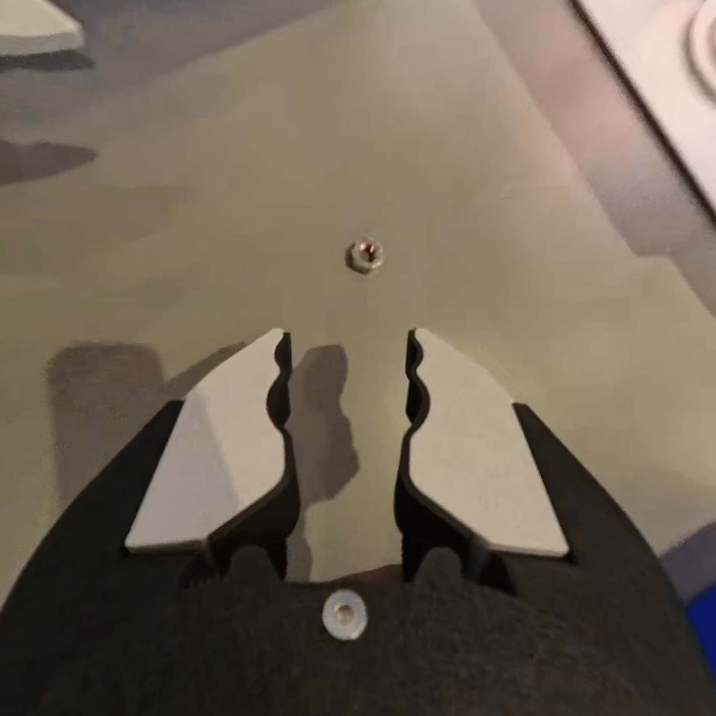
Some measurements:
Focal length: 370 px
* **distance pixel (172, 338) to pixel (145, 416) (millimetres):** 41
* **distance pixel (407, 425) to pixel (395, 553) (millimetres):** 67
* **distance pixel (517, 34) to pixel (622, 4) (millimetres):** 75
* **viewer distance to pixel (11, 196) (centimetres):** 18
